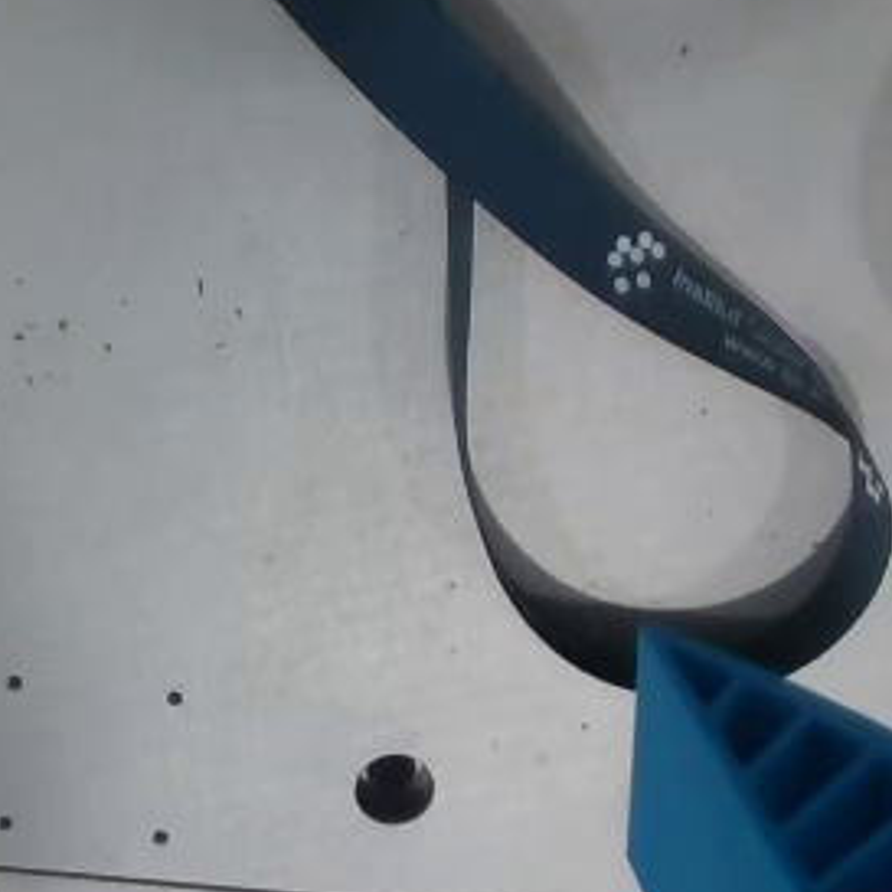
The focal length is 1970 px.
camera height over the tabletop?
39.6 centimetres.
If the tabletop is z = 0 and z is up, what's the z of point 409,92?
1.8 centimetres.
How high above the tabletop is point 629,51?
0.0 centimetres.
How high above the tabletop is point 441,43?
1.8 centimetres.
